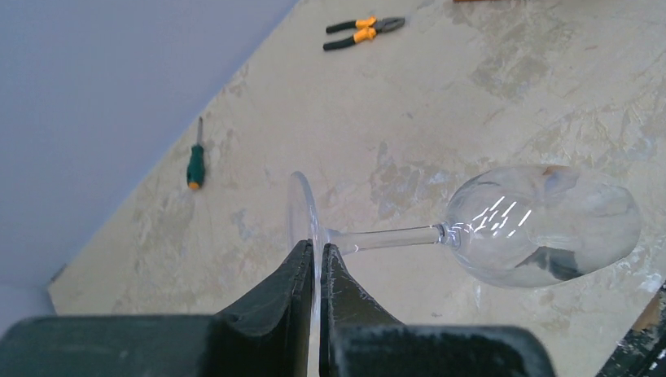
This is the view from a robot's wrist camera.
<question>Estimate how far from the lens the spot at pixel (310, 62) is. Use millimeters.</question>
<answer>roughly 622 millimeters</answer>
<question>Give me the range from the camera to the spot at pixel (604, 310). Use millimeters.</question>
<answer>roughly 330 millimeters</answer>
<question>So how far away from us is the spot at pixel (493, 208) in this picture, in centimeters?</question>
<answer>roughly 18 centimeters</answer>
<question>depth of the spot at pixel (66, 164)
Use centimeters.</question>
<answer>roughly 59 centimeters</answer>
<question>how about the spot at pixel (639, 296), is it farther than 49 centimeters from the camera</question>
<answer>no</answer>
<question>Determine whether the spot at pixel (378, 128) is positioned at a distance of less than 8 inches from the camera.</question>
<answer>no</answer>
